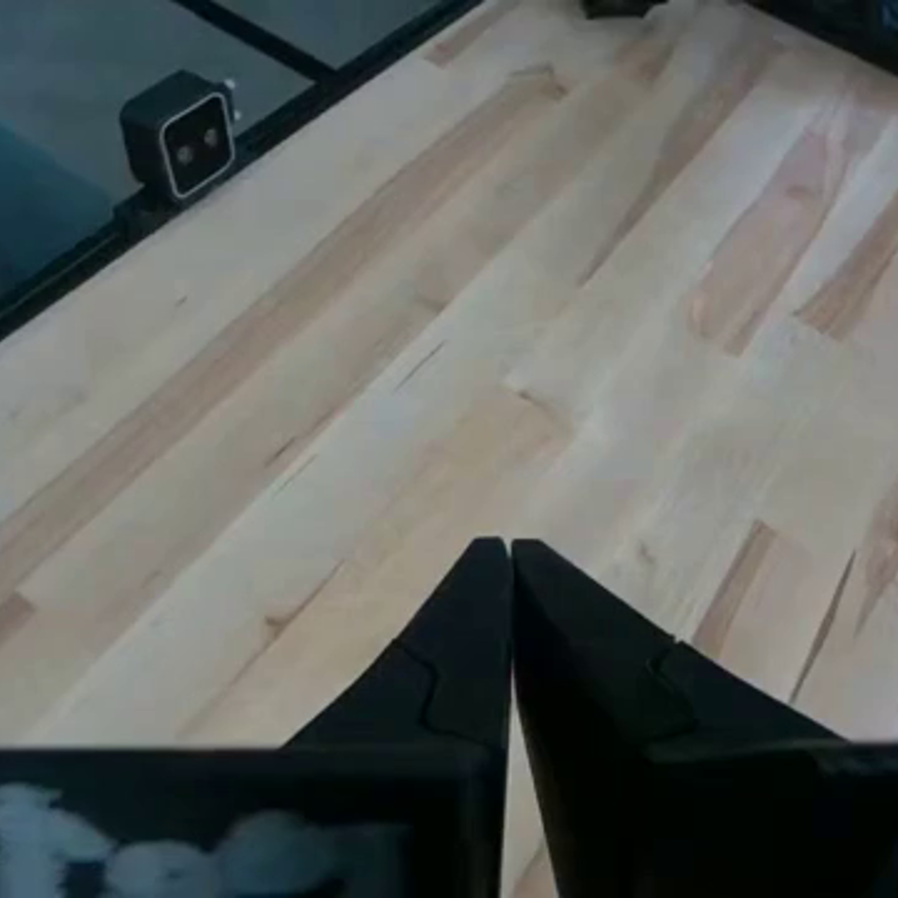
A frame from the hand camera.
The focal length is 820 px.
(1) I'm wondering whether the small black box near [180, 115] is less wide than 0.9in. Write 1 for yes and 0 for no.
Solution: 0
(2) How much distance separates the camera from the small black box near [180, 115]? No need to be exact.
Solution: 15in
